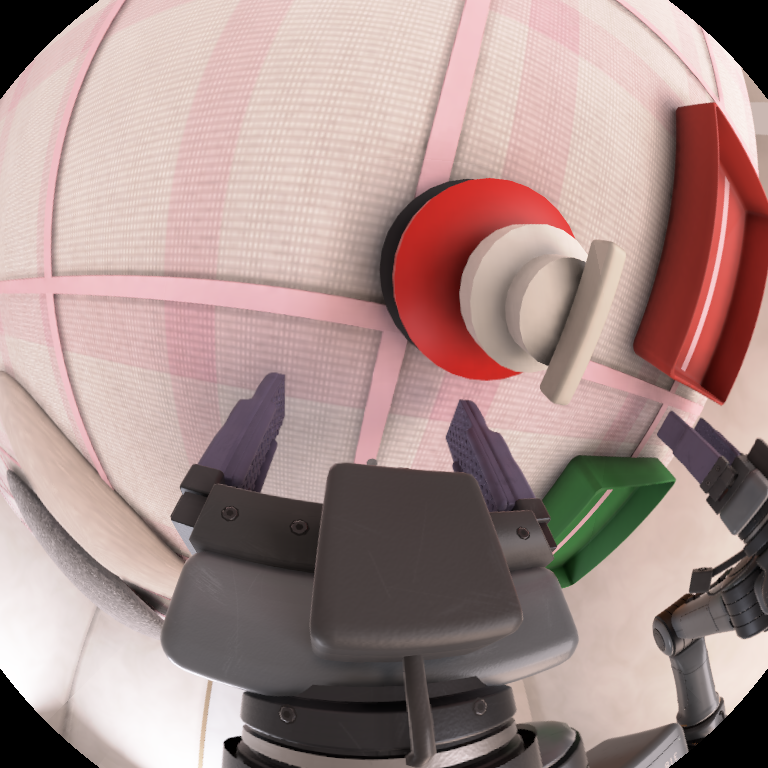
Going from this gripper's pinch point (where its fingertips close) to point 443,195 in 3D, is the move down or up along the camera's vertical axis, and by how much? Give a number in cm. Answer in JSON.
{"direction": "up", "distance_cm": 9.1}

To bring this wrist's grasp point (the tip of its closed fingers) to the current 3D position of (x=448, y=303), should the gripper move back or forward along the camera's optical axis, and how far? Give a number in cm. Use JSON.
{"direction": "back", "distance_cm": 4.2}

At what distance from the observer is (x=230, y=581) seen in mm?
43

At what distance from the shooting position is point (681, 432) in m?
0.16

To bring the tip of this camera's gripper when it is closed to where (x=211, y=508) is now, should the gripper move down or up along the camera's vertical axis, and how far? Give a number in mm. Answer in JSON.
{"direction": "down", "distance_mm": 17}

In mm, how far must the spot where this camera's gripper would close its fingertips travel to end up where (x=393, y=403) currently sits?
38

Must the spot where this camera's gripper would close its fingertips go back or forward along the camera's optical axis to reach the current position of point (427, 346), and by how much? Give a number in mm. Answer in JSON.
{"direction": "back", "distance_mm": 27}

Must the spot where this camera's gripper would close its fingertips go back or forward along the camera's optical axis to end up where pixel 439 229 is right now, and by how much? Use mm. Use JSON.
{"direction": "back", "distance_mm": 55}

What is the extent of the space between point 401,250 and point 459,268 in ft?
0.08

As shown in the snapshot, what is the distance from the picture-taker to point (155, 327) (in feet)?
0.51

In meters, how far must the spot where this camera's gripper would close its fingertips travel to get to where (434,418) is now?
0.06

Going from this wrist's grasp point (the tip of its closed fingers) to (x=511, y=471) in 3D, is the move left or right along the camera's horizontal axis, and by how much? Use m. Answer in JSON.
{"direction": "right", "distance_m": 0.060}

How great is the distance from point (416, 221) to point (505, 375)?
0.09 metres

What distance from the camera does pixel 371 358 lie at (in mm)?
177

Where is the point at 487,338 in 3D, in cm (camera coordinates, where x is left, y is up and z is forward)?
(-3.5, 1.6, 9.3)

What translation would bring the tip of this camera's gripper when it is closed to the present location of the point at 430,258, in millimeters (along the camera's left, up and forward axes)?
(-26, 64, -50)

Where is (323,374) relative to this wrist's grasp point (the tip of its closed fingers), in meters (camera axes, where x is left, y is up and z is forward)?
(0.031, 0.020, 0.023)

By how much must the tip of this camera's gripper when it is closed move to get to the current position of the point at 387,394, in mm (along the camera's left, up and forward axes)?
(-10, 7, 27)

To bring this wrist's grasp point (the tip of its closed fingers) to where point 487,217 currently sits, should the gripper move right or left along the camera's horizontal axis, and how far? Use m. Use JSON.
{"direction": "right", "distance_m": 0.049}

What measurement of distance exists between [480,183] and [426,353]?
8.2cm
